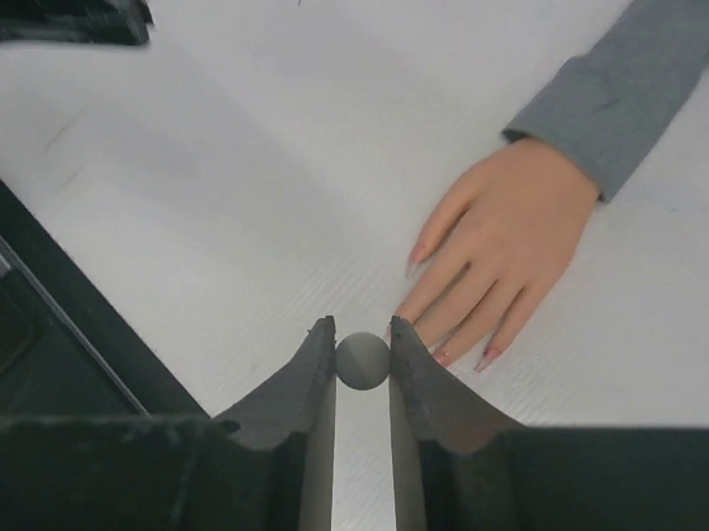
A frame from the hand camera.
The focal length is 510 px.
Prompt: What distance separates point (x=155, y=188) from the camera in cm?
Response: 39.3 cm

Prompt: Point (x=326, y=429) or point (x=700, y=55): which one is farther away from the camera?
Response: Point (x=700, y=55)

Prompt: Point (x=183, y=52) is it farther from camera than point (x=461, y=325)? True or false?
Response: True

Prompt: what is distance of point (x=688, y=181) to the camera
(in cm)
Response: 31.4 cm

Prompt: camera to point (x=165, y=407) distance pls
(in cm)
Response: 35.2 cm

